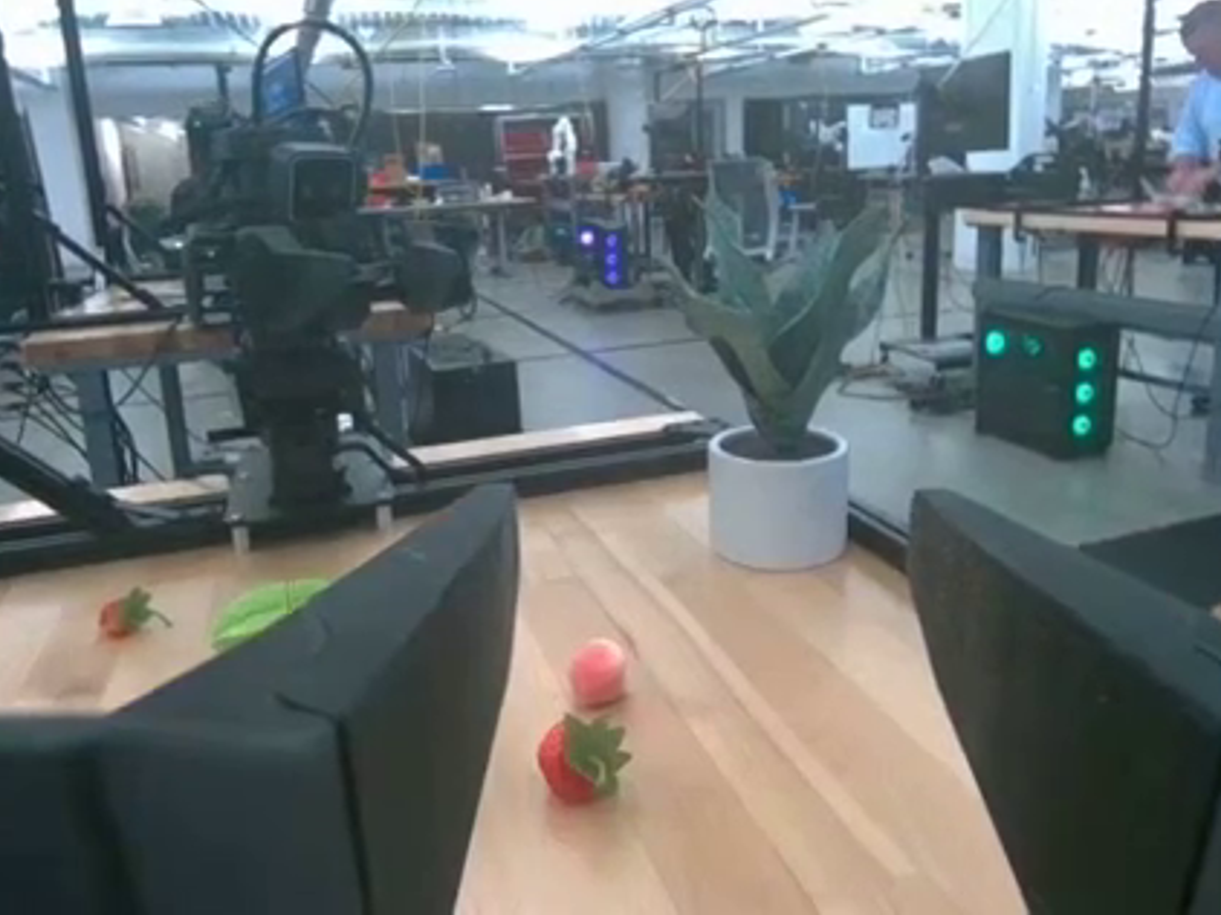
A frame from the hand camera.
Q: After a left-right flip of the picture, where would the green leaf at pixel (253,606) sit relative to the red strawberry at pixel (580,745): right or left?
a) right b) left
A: a
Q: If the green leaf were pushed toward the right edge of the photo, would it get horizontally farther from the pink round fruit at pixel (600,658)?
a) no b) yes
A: a
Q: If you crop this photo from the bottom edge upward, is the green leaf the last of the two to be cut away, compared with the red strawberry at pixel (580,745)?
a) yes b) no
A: a
